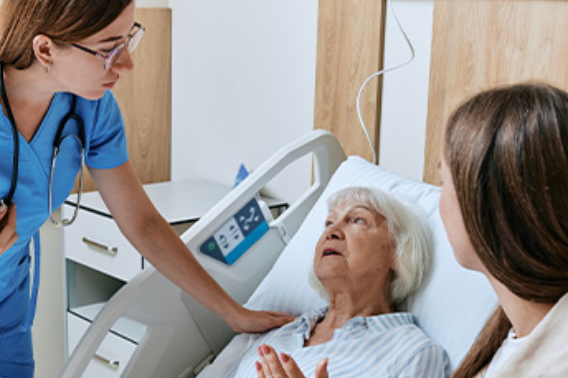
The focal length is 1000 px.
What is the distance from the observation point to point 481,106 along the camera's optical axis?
110 centimetres

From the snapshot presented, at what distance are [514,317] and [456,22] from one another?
59.5 inches

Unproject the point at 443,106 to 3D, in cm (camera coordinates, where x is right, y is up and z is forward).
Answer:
(41, 21, 261)

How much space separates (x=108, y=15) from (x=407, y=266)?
77 cm

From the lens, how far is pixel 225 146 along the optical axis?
3.51 metres

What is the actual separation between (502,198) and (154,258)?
4.12 feet

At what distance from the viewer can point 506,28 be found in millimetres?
2415

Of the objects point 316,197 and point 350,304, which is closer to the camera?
point 350,304

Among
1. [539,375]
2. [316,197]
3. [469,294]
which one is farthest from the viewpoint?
[316,197]

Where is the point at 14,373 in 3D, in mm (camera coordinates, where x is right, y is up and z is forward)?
(-592, -406, 2184)

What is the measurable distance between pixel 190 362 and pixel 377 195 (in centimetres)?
60

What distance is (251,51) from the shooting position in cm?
333

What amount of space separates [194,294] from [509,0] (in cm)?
102

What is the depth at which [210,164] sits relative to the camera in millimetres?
3603

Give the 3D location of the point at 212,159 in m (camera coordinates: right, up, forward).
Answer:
(-0.26, 0.11, 3.59)

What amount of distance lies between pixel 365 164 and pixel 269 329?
46 centimetres

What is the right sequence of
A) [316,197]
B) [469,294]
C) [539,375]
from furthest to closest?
[316,197]
[469,294]
[539,375]

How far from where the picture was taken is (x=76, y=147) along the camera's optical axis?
2102 mm

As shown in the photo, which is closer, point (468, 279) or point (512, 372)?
point (512, 372)

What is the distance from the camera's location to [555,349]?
1.04 m

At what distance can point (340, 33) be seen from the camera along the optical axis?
2.90 metres

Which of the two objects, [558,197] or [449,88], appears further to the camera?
[449,88]

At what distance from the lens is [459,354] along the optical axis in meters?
1.90
